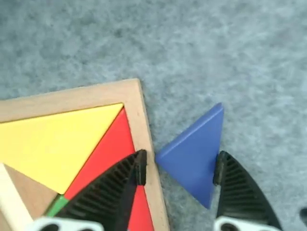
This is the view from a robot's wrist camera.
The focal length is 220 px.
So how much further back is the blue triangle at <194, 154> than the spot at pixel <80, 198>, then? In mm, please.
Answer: around 30mm
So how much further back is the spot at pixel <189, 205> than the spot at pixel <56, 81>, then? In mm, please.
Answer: around 27mm
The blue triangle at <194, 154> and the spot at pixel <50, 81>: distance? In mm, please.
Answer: around 85mm
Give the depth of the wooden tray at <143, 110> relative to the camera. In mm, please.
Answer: around 109mm
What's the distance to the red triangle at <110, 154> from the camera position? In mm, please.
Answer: around 117mm
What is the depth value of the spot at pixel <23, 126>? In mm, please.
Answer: around 113mm
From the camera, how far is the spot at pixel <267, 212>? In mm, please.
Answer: around 78mm
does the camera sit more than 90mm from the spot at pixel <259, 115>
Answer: yes
